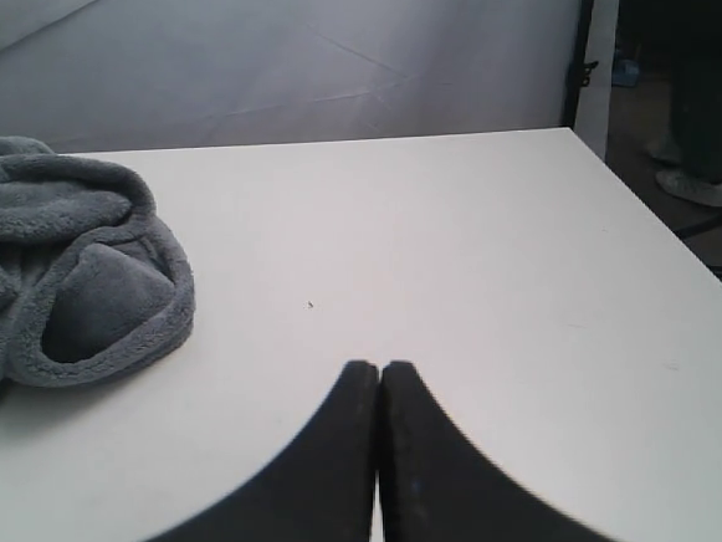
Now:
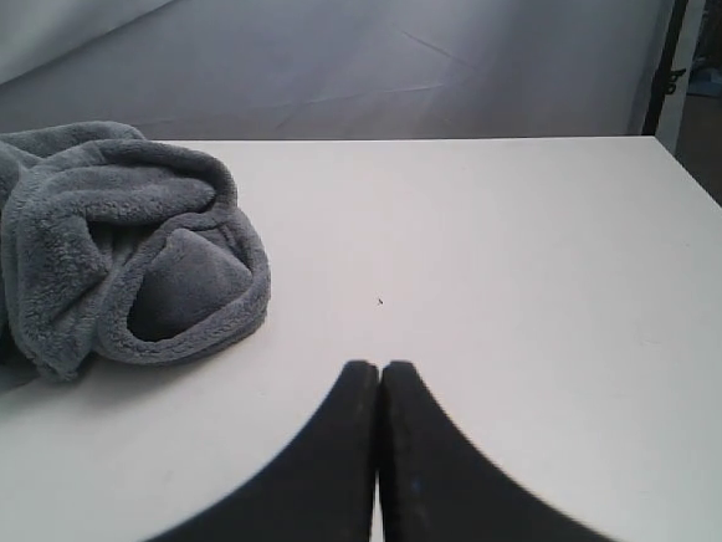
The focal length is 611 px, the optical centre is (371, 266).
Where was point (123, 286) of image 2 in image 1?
[34, 307]
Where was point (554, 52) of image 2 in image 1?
[473, 50]
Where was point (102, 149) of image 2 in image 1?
[4, 166]
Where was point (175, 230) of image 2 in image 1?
[89, 246]
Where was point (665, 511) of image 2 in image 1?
[591, 486]
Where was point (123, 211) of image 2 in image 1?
[29, 229]
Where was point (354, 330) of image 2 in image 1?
[285, 335]
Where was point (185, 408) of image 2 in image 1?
[110, 429]
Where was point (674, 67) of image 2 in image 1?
[587, 60]
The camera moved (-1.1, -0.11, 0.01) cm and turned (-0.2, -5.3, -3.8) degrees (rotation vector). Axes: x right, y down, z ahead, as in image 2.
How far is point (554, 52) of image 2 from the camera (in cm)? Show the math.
Match in image 1: (473, 50)
Lens distortion: small
Without the rotation = (473, 50) rotated by (0.2, 5.3, 3.8) degrees = (547, 52)
Parallax in x = 547 − 554 = -7 px, too small to triangulate
Depth by eye ≈ 106.0 cm
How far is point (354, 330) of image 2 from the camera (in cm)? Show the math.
Match in image 1: (285, 335)
Lens distortion: small
Without the rotation = (285, 335) rotated by (0.2, 5.3, 3.8) degrees = (338, 328)
Parallax in x = 338 − 354 = -16 px
Pixels from centre = 338 − 371 = -33 px
Depth = (focal length × move right − pixels from centre × move ahead) / parallax = (611 × (-1.1) − (-33) × 0.01) / (-16) = (-672.1 − (-0.33)) / (-16) = -671.77 / (-16) = 42.0 cm
